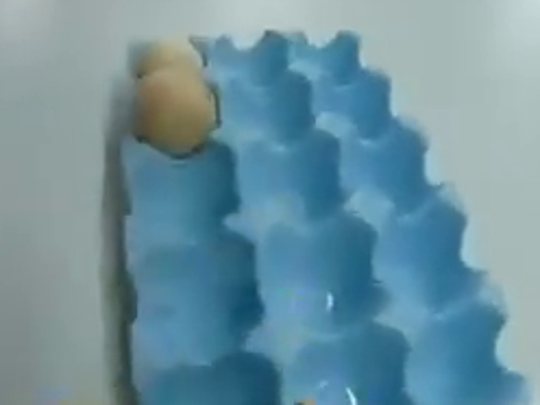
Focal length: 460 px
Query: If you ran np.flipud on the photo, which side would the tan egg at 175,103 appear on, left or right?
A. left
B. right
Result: A
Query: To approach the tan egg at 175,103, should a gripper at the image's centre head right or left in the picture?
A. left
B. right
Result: A
